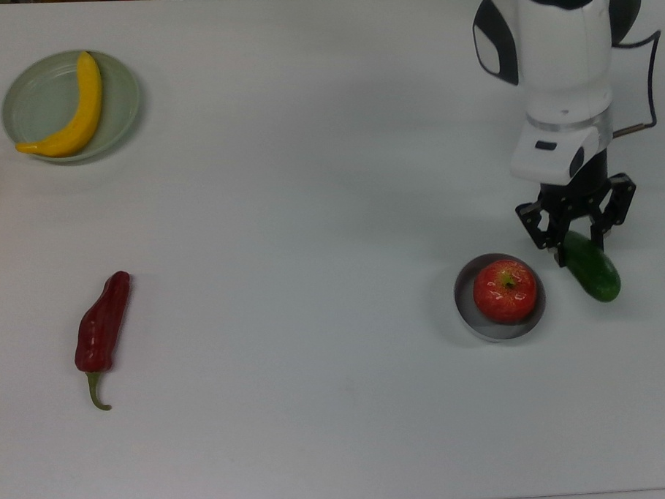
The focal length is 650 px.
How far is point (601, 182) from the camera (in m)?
0.724
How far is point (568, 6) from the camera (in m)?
0.588
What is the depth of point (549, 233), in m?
0.804
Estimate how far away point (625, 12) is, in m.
0.693
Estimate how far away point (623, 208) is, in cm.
78.1
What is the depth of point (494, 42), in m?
0.674
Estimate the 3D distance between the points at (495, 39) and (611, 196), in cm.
25.3
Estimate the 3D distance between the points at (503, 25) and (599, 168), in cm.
18.6
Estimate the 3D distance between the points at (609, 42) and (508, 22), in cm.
10.2
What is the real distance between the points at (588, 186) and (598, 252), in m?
0.138
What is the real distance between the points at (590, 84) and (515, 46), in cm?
8.5
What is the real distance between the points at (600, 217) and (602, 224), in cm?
1.7
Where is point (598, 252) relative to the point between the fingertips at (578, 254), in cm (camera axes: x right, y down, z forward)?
2.2, -0.3, -1.1
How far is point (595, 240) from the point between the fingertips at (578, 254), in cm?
3.1
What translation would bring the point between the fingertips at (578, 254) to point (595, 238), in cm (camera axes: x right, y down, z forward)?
1.6, -2.2, -2.0
